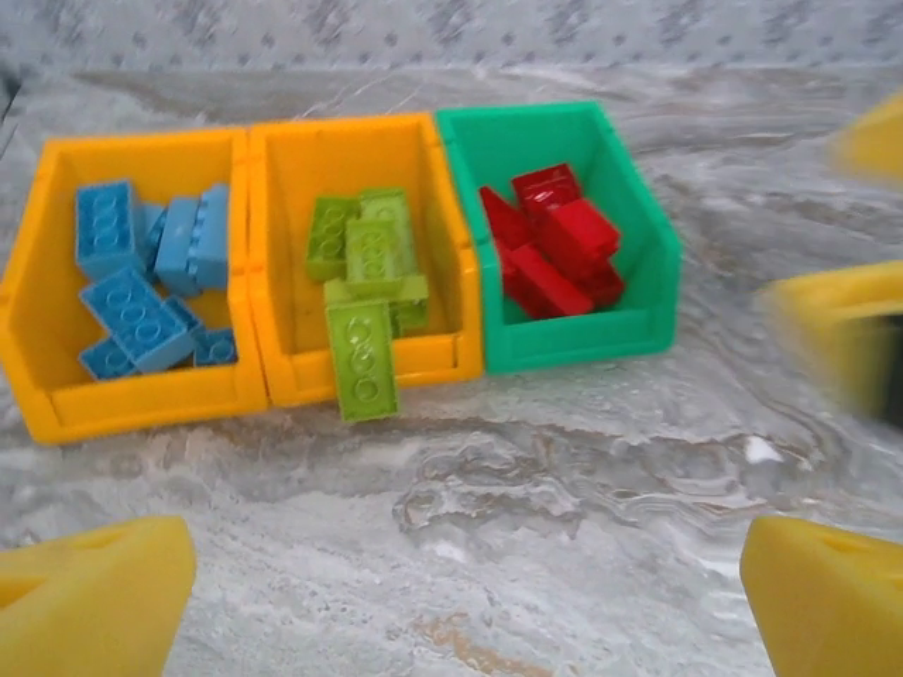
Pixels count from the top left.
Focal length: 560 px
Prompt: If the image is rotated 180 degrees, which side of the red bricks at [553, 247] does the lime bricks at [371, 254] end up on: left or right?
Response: right

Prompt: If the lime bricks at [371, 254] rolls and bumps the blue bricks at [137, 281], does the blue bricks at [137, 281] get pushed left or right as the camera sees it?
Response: left

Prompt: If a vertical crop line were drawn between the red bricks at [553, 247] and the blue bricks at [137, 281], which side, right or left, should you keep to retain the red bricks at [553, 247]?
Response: right

